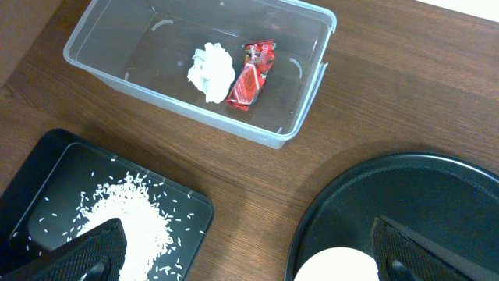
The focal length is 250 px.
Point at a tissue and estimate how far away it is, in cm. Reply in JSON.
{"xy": [212, 73], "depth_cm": 37.3}
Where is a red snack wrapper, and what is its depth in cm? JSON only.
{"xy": [259, 50], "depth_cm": 39.4}
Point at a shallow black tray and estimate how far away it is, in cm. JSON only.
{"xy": [426, 190], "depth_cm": 35.1}
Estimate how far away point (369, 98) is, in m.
0.397
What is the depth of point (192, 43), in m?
0.433
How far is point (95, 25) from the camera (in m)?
0.344
